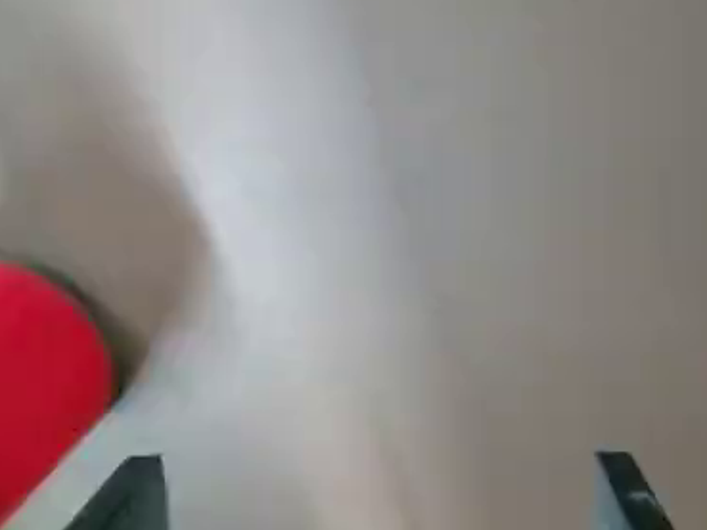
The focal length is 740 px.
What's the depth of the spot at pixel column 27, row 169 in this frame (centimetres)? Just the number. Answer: 60
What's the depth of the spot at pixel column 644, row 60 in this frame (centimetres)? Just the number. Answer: 44
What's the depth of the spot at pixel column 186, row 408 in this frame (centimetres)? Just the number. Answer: 67
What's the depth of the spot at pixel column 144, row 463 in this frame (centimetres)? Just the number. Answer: 16
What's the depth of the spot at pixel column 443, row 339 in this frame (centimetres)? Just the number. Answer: 57
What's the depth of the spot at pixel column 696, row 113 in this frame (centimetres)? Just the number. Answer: 44
